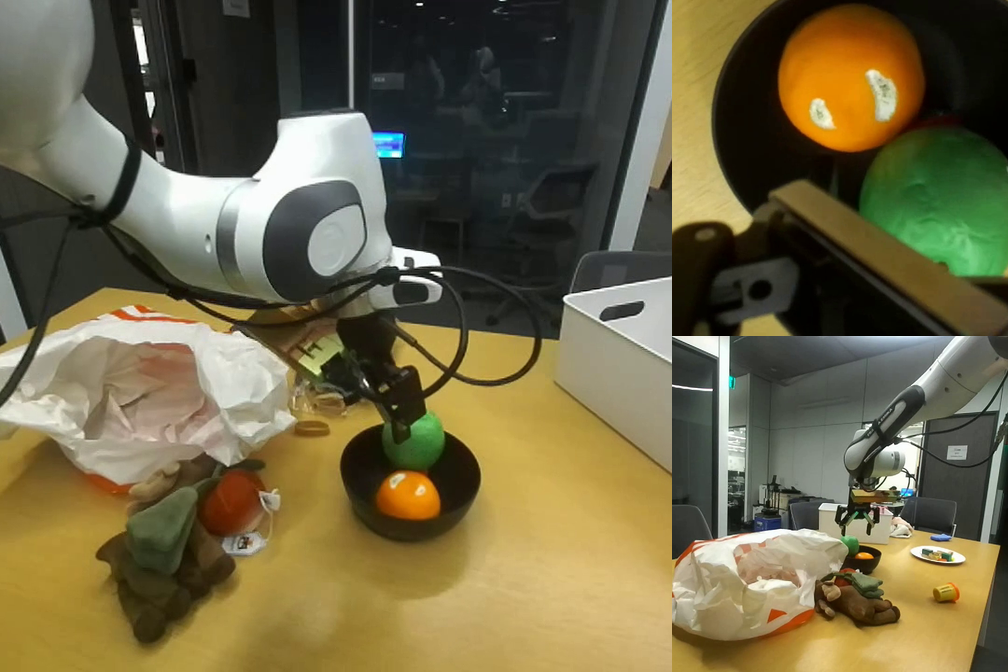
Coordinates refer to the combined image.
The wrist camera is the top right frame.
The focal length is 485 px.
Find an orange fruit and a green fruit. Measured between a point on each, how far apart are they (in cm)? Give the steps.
Orange fruit: at (851, 80), depth ≈ 21.3 cm
Green fruit: at (948, 193), depth ≈ 20.2 cm
Offset across the image ≈ 6.2 cm
Depth offset = 21.3 - 20.2 = 1.1 cm
Total distance = sqrt(offset across the image^2 + depth offset^2) = sqrt(6.2^2 + 1.1^2) = 6.3 cm
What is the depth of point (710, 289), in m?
0.09
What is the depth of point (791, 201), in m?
0.11
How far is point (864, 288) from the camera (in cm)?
8.6
